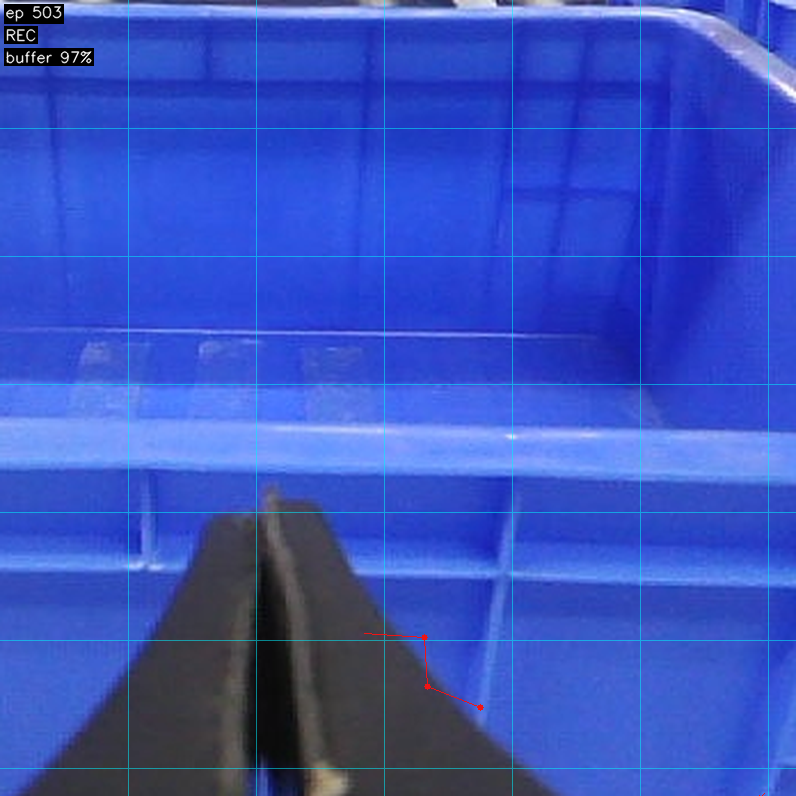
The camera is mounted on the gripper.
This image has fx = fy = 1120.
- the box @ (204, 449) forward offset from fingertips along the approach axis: 79 millimeters.
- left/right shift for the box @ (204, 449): 9 millimeters to the left.
